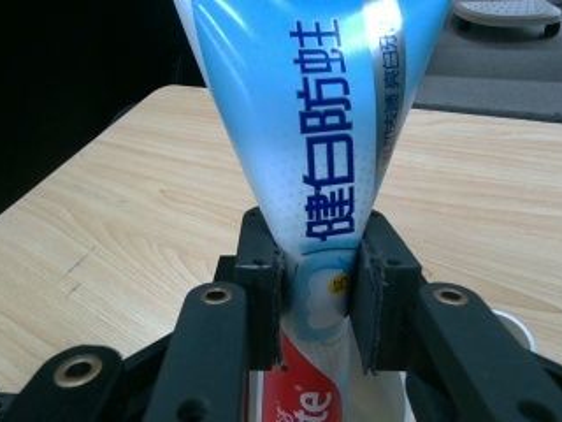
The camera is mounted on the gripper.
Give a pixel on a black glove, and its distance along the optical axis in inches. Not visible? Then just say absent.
absent

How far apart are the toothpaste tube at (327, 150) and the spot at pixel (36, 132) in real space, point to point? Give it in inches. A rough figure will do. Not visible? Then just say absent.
approximately 55 inches

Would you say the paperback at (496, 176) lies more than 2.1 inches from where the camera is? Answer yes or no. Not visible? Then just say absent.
absent

